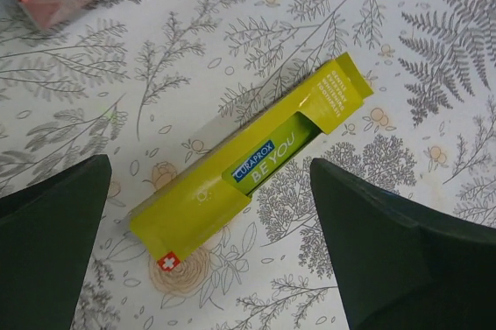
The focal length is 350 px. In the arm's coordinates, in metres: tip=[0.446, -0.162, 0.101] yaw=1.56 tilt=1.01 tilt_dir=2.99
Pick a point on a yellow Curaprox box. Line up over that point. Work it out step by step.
Yellow Curaprox box: pixel (179, 218)
Going straight down, the gripper lands at: (188, 164)
Offset right in the image ≈ -0.007 m
Offset up in the image ≈ -0.029 m
Image right, in the arm's axes = (cos(yaw), sin(yaw)) = (cos(1.56), sin(1.56)) = (0.011, 1.000)
Image up, in the arm's axes = (-sin(yaw), cos(yaw)) = (-1.000, 0.011)
Move = offset right × image right + offset up × image up = -0.007 × (0.011, 1.000) + (-0.029) × (-1.000, 0.011) = (0.029, -0.007) m
New position = tip + move = (0.446, -0.162) + (0.029, -0.007) = (0.475, -0.169) m
Distance to move = √(0.029² + (-0.007)²) = 0.030 m
Lined up already (within 0.02 m)? 0.030 ≥ 0.02, so no
